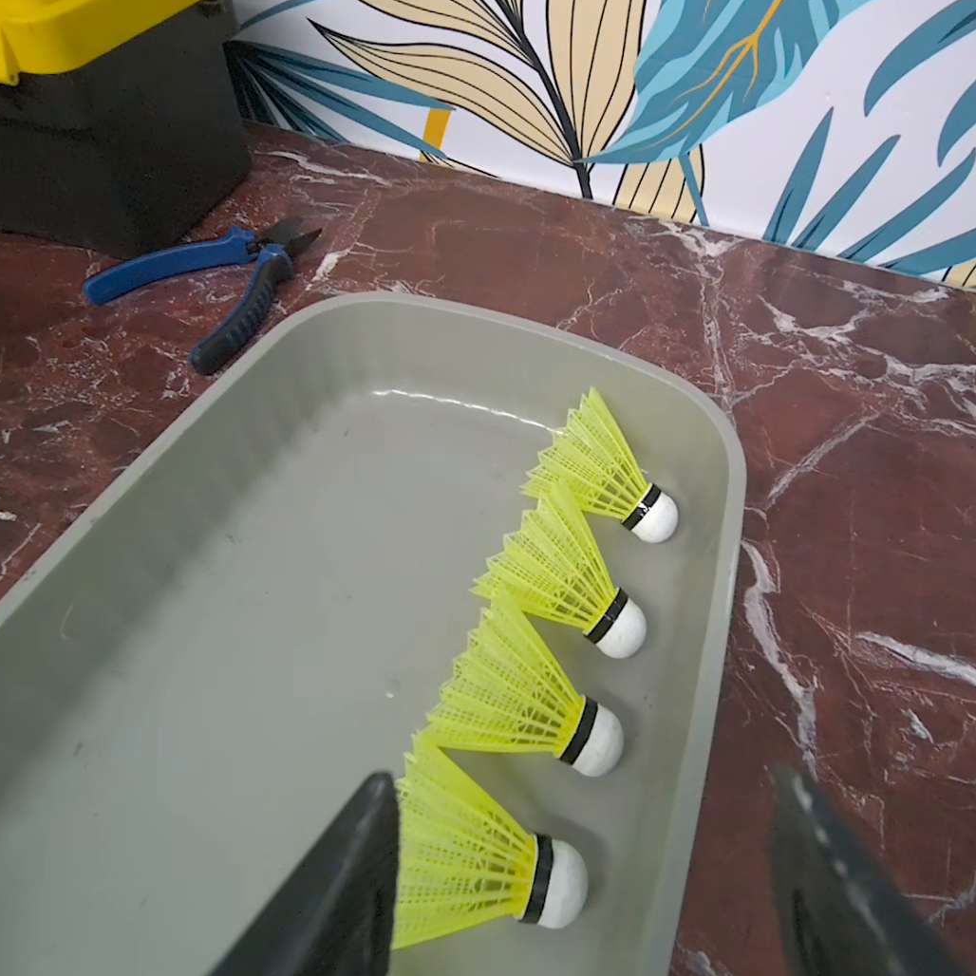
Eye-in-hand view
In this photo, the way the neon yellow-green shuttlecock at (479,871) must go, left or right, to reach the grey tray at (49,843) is left.
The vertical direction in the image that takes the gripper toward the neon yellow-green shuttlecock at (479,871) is down.
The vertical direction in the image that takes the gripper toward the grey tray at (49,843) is down.
